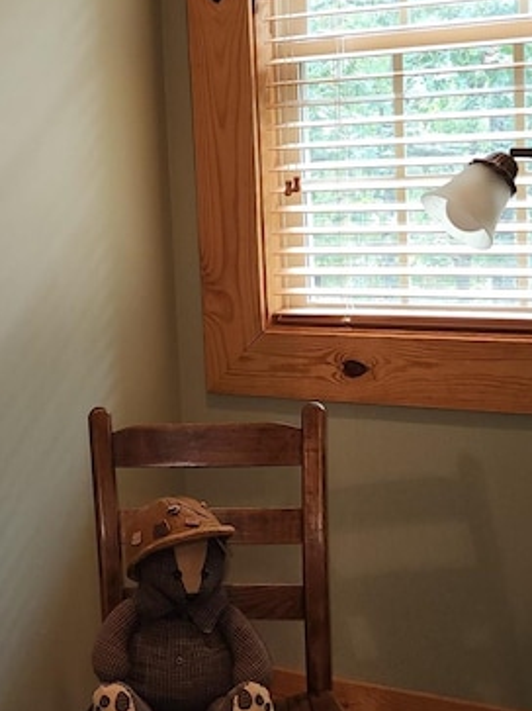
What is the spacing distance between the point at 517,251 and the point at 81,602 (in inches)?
42.8

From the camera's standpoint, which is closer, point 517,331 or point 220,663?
point 220,663

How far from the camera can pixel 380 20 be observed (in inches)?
96.7

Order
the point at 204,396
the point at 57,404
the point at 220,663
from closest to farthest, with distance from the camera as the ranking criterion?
the point at 220,663 → the point at 57,404 → the point at 204,396

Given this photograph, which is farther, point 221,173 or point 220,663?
point 221,173

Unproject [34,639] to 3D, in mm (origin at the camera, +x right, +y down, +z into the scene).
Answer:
(-429, 523, 2286)

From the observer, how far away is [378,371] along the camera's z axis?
8.33ft

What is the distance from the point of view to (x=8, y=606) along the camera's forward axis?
2204 mm

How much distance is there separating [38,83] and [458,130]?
0.82 meters

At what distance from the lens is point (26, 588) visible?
2254 mm

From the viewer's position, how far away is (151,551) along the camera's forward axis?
1881mm

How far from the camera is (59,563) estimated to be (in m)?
2.36

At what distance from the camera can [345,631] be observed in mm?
2702

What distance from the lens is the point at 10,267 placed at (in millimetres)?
2164

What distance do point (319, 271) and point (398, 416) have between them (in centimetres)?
34

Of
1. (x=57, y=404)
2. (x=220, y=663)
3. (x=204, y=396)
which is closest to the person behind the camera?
(x=220, y=663)

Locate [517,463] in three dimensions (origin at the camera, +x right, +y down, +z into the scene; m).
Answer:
(0.49, 0.21, 2.48)

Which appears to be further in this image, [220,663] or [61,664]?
[61,664]

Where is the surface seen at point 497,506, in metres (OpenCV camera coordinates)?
(0.45, 0.29, 2.51)

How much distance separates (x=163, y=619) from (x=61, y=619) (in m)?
0.49

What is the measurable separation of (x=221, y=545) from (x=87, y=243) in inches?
29.1

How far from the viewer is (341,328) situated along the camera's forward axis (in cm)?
258

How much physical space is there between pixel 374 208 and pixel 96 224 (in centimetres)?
56
